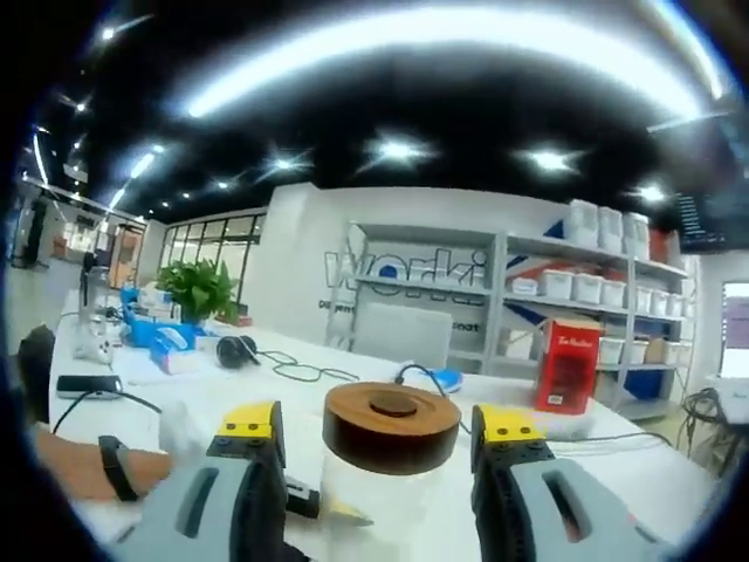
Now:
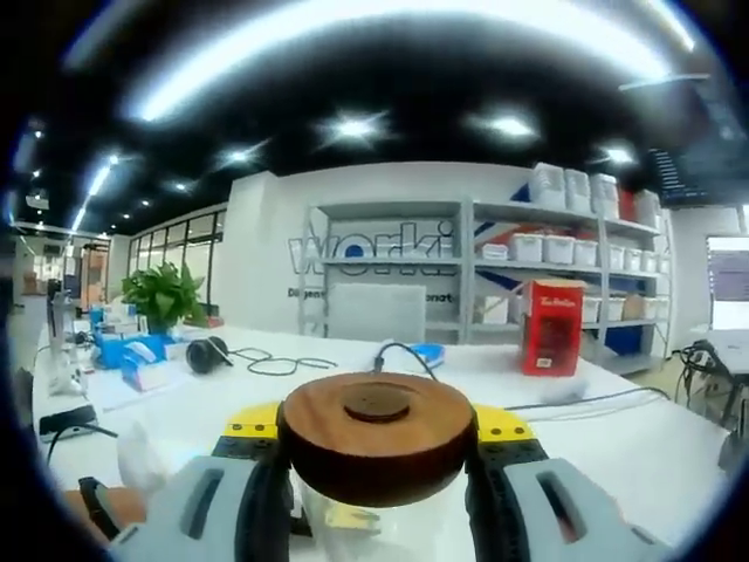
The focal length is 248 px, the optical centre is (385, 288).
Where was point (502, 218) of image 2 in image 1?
[535, 252]
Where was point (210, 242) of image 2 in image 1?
[246, 243]
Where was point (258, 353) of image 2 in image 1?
[284, 357]
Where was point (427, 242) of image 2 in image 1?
[461, 270]
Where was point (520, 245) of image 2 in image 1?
[550, 281]
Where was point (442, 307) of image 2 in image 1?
[468, 336]
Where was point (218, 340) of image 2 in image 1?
[249, 339]
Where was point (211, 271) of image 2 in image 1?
[244, 271]
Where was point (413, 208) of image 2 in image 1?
[449, 236]
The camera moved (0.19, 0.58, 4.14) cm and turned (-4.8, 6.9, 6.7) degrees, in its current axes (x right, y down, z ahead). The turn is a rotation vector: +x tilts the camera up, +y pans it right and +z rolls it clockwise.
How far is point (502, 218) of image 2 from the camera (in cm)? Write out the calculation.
In image 1: (535, 252)
Lens distortion: too large to triangulate
Depth ≈ 238.6 cm
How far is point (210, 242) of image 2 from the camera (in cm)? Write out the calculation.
In image 1: (246, 243)
Lens distortion: too large to triangulate
Depth ≈ 363.8 cm
